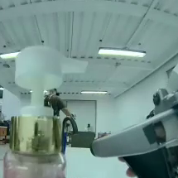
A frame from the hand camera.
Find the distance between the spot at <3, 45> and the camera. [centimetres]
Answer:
approximately 269.6 centimetres
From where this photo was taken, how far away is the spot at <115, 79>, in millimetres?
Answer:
approximately 5378 millimetres
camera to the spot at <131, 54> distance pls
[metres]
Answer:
approximately 3.168 metres
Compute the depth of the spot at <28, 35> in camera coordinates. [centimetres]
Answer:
approximately 259.3 centimetres
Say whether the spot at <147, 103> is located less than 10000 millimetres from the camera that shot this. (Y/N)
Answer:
Y
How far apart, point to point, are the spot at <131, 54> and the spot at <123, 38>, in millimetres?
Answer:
approximately 387 millimetres
